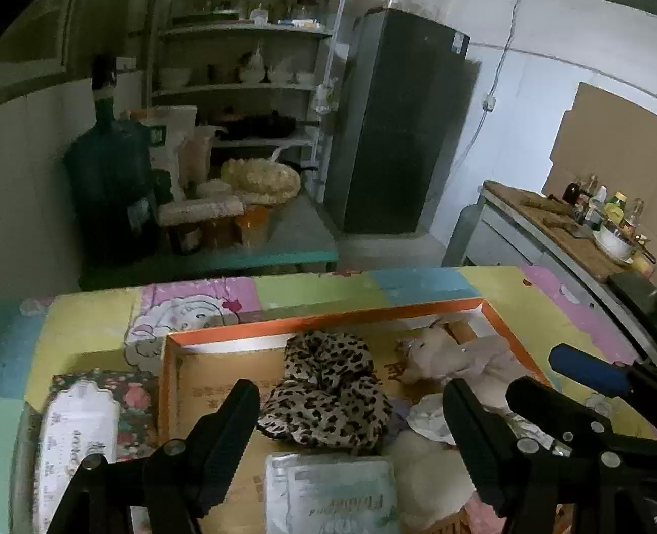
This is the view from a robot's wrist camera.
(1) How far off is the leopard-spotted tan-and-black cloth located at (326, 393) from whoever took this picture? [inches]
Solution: ~7.3 inches.
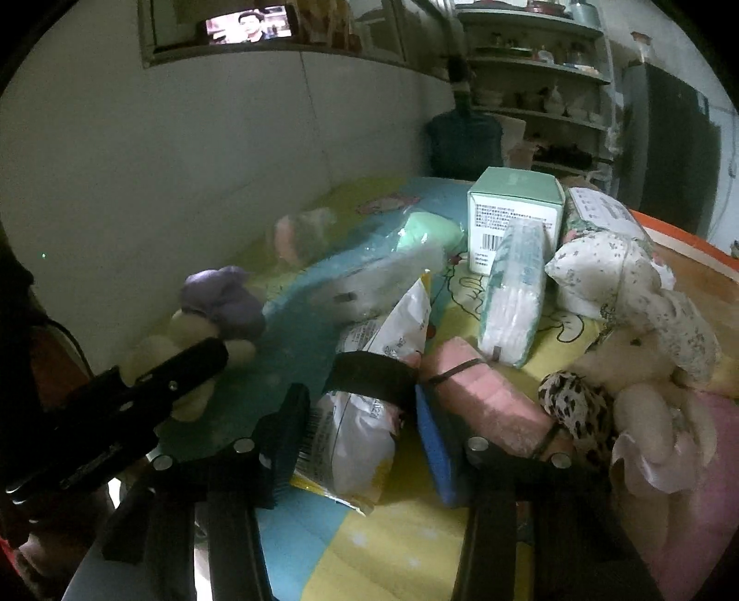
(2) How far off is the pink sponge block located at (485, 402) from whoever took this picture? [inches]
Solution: ~4.3 inches.
